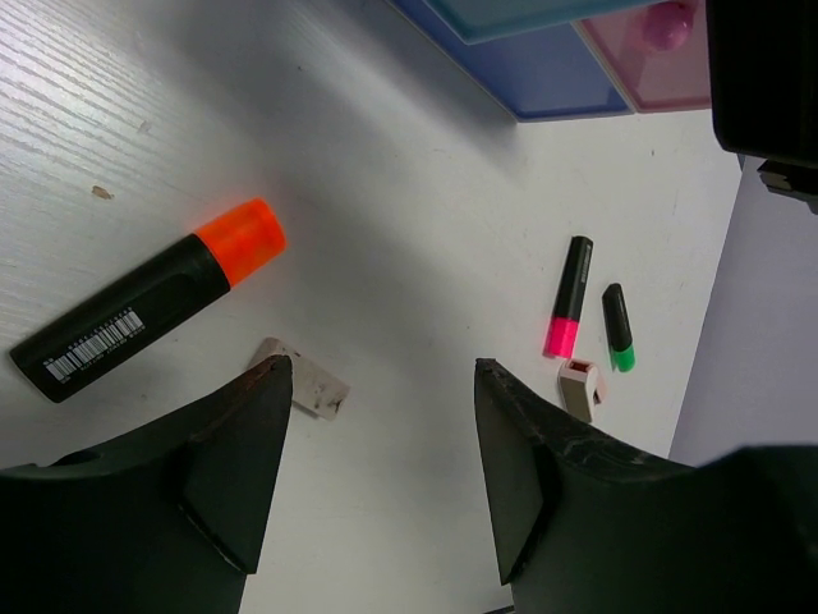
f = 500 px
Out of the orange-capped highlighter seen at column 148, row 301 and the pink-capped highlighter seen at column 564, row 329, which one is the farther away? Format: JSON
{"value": "pink-capped highlighter"}
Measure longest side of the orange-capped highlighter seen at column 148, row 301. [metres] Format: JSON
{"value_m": 0.105}
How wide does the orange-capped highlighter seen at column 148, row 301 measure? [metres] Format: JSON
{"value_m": 0.025}
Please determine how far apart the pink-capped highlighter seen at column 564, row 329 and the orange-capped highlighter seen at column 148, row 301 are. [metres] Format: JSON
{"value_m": 0.336}
